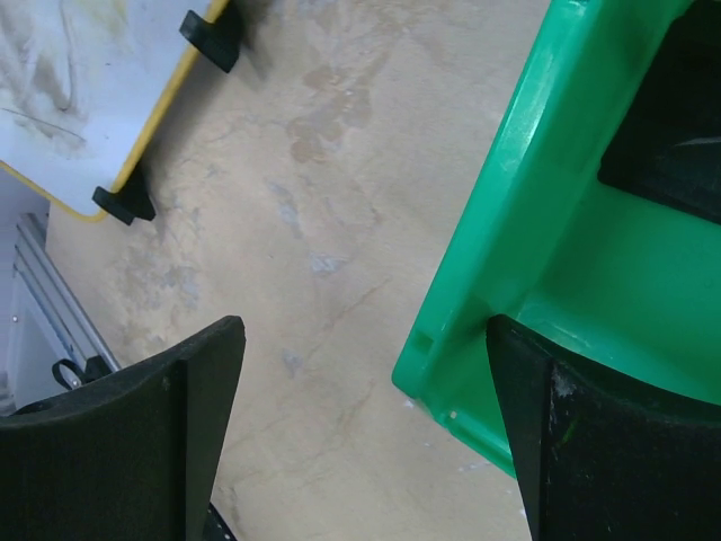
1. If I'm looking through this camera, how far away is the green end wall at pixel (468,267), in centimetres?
11 centimetres
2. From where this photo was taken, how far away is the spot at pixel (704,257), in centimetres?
14 centimetres
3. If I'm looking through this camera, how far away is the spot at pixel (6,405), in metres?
0.63 metres
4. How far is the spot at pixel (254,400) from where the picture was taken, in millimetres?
303 millimetres
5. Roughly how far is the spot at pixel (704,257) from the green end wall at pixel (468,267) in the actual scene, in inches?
3 inches
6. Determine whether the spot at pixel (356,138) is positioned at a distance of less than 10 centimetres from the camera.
no
